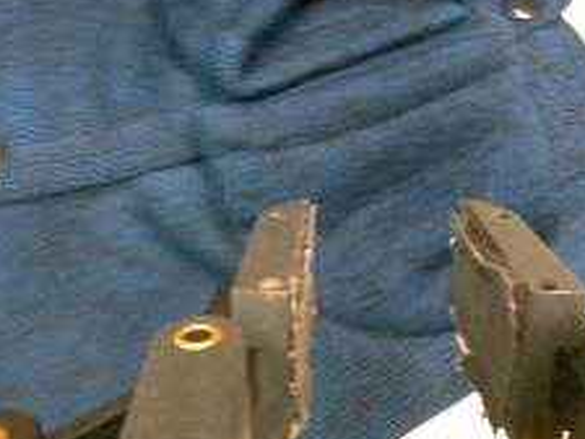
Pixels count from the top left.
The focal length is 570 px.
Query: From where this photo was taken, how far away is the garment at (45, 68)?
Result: 17.5 centimeters.
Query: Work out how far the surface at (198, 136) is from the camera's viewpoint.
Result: I'd estimate 16.6 centimeters.
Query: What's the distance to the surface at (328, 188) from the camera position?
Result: The surface at (328, 188) sits about 16.0 centimeters away.
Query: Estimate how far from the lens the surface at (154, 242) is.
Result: 16.4 centimeters, roughly.
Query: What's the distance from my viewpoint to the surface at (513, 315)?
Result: The camera is 7.1 centimeters from the surface at (513, 315).
